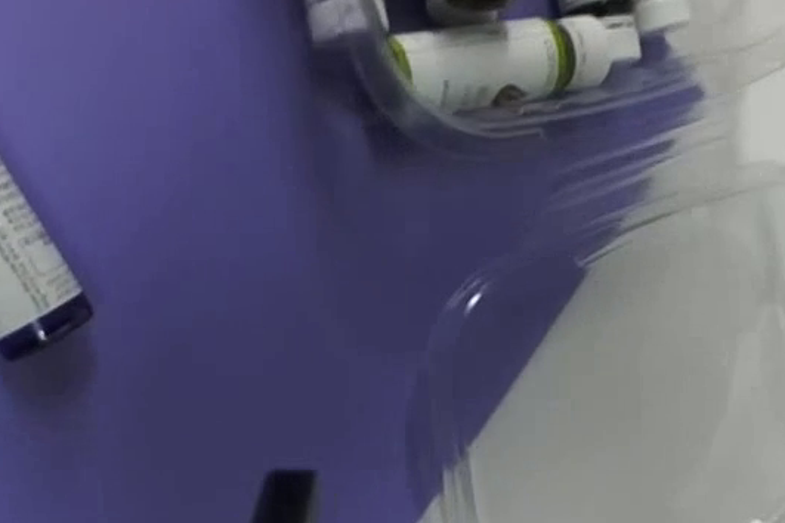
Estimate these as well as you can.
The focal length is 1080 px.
Before grasping, the arm should get the lid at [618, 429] into the image centre. Should the camera yaw right or left? right
A case fits the lid snugly. Would there be room to spare if the white bottle at [506, 64] were put in it instead? yes
Once the picture is rotated 180 degrees, which would have the smaller top-origin y pixel value, the white bottle at [506, 64] or the lid? the lid
Using screen coordinates where y increases downward, is the dy needed to move a cursor from the lid to the white bottle at [506, 64] negative or positive? negative
For someone looking through this camera's viewfinder, is the lid on their left or right? right
